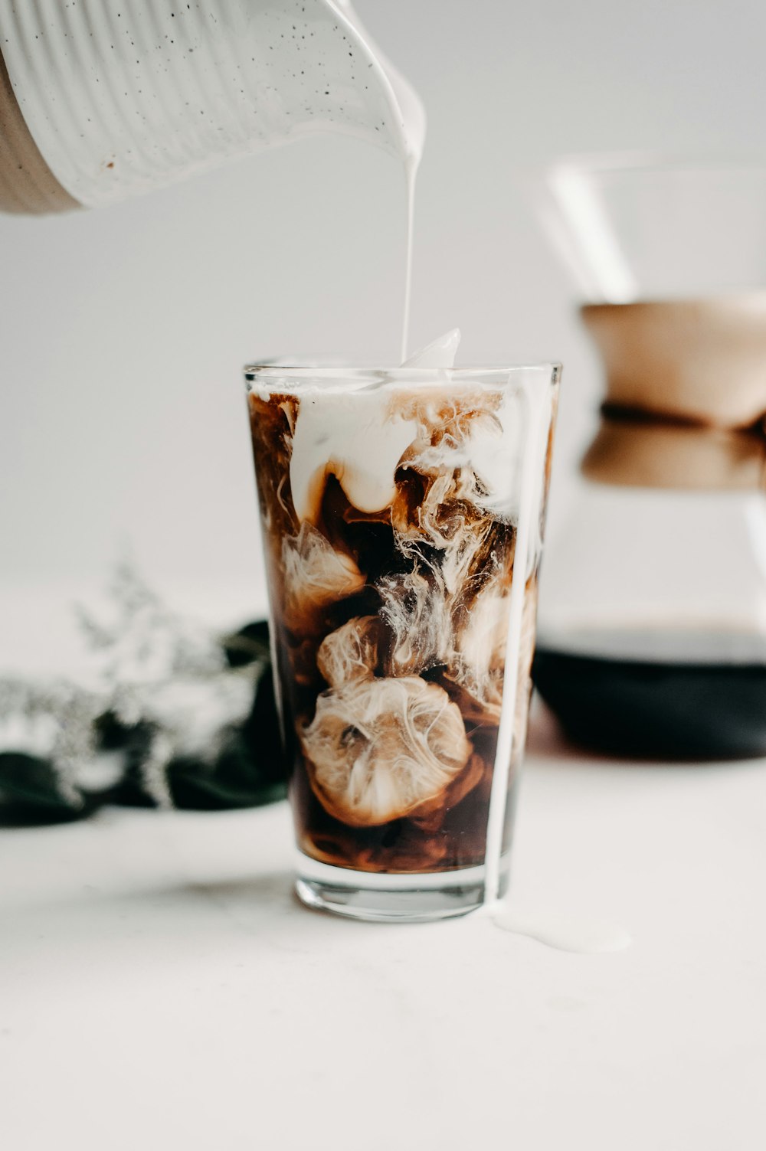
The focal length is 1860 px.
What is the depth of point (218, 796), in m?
0.63
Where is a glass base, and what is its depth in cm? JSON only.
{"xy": [392, 894], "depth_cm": 53.6}
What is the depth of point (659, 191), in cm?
67.6
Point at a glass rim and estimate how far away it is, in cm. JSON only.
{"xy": [394, 372], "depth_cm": 50.4}
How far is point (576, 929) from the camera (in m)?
0.54
